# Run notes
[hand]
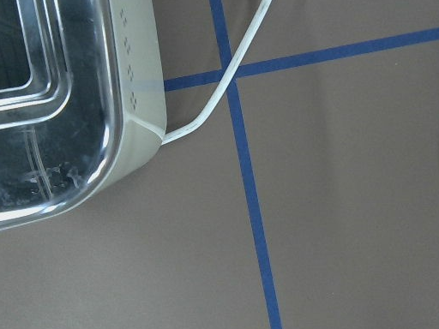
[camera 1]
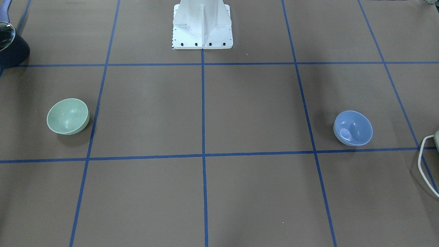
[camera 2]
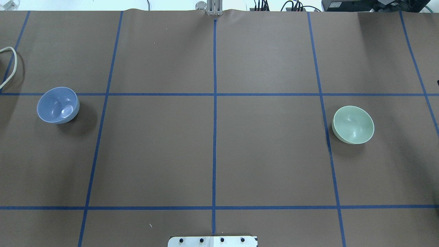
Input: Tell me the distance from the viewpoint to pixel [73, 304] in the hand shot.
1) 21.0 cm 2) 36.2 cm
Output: 2
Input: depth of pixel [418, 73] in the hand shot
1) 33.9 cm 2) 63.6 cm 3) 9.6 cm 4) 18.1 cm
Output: 1
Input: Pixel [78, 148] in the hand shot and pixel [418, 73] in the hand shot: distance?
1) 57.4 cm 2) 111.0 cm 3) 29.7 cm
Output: 3
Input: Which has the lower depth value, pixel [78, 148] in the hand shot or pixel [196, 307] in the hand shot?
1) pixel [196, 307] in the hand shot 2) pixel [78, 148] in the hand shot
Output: 2
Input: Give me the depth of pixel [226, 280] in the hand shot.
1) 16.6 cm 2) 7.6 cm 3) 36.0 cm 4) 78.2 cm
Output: 3
